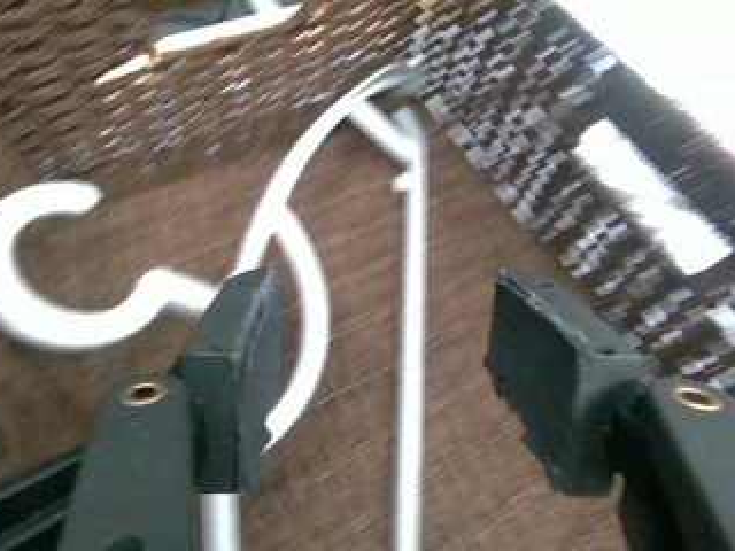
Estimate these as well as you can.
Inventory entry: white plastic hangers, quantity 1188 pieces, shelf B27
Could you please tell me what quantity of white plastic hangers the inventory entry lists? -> The entry lists 1188 pieces.
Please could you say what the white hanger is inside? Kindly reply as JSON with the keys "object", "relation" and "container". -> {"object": "white hanger", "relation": "in", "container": "brown woven basket"}
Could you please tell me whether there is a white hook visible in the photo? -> Yes, there is a white hook on the left side.
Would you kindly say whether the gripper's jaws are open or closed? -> They are open.
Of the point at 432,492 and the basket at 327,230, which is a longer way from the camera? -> the basket at 327,230
